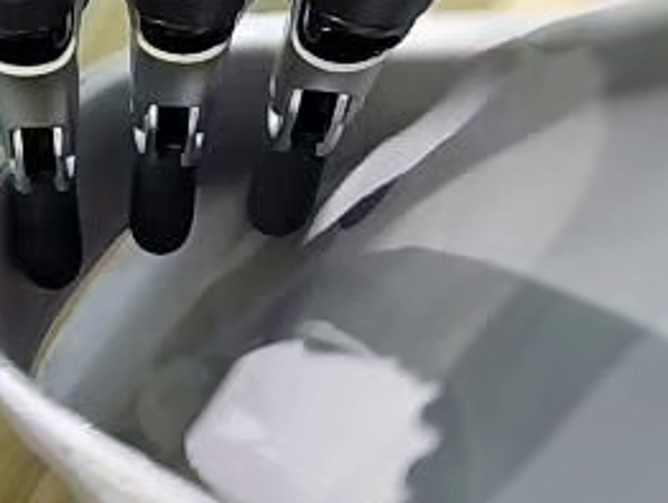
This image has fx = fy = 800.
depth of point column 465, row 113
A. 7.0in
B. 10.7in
A
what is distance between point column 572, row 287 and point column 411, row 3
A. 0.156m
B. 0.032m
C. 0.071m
C
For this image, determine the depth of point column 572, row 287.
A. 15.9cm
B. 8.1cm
A
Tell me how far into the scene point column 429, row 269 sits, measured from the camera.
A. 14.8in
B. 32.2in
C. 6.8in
C
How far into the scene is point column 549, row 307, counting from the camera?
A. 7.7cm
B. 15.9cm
B
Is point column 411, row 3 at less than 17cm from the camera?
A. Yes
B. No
A
